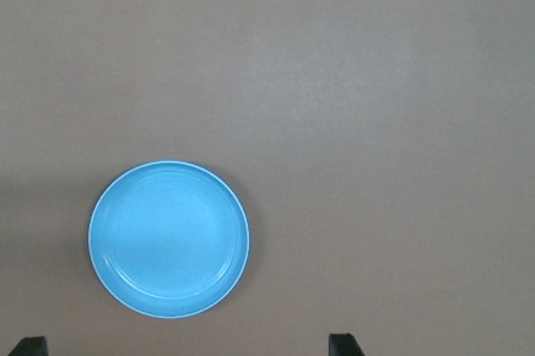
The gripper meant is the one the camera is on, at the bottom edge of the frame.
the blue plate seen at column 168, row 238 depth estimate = 23.6 in.
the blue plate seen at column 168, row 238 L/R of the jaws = Left.
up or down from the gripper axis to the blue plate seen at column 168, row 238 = Down.
